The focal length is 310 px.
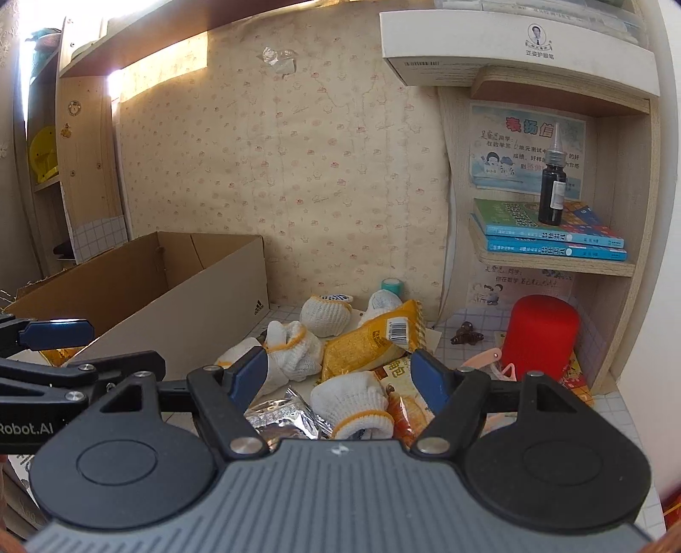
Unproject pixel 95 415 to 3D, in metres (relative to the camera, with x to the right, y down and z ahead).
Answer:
(-0.058, 0.033, 0.053)

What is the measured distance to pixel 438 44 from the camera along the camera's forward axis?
16.9cm

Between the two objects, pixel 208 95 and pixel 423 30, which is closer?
pixel 423 30

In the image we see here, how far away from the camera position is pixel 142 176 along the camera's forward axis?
18.68 inches

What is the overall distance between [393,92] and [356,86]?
0.044 meters

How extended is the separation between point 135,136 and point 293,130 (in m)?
0.329

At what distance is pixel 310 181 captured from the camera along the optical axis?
0.398 m

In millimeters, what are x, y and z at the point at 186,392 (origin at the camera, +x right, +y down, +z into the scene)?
(-45, 34, 81)

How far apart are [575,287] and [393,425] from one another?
292 millimetres

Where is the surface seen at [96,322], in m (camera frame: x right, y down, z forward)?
(-0.374, 0.070, 0.377)

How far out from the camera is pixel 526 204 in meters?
0.301

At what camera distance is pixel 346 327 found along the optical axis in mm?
409

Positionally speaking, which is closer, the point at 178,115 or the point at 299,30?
the point at 299,30

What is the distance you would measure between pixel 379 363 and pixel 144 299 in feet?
1.382

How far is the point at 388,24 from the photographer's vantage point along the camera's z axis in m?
0.172

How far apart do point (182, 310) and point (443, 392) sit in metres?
0.288

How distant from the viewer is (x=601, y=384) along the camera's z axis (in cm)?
24.3

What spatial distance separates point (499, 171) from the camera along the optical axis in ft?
1.004

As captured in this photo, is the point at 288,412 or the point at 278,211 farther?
the point at 278,211

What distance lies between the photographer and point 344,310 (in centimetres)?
39.7

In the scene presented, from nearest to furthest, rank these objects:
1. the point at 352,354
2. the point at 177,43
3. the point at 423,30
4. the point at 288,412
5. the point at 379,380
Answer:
the point at 423,30
the point at 288,412
the point at 379,380
the point at 352,354
the point at 177,43

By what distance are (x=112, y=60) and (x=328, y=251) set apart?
50.1 centimetres

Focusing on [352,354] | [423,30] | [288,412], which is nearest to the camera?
[423,30]
